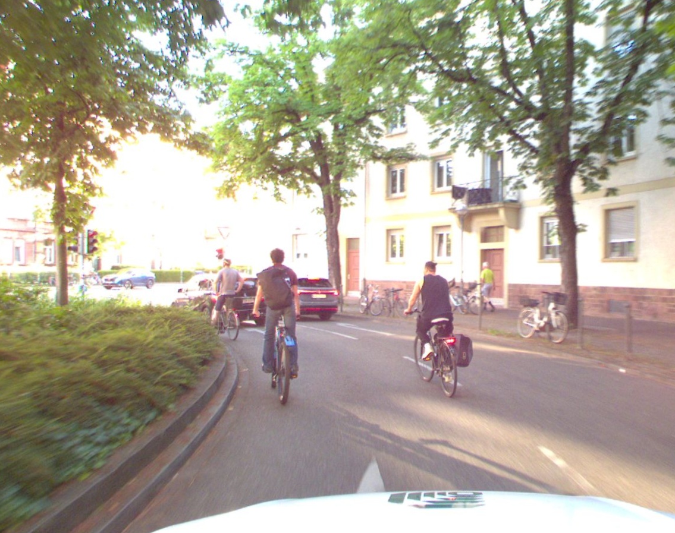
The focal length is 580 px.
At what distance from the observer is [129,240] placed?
55.9 metres

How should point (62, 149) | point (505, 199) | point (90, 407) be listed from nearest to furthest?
point (90, 407)
point (62, 149)
point (505, 199)

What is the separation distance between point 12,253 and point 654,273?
50662mm

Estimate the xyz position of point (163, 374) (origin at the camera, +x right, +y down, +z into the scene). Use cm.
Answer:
(-175, 112, 641)

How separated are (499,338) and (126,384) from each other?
9.71 meters

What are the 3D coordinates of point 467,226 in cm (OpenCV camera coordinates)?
(547, -163, 2312)

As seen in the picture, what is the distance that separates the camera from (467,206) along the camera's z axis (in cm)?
2348

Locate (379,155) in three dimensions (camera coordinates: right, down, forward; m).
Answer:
(2.26, -5.32, 28.15)

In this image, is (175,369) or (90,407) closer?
(90,407)

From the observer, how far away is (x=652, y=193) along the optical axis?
50.4ft

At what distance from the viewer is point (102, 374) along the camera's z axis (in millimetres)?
5301

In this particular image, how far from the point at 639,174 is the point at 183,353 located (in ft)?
46.3

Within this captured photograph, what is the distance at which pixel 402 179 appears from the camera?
27.7 m

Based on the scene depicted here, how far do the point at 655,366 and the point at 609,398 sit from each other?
2605 mm

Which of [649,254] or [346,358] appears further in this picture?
[649,254]

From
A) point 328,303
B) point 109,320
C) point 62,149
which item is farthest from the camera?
point 328,303

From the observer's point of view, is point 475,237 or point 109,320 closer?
point 109,320

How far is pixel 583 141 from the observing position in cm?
1478

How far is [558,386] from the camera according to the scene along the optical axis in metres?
7.48

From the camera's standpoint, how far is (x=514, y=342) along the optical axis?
12.7 meters

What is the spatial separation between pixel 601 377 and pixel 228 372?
18.3 feet

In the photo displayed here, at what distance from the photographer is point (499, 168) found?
23.0 metres

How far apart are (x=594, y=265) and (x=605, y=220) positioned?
1469mm
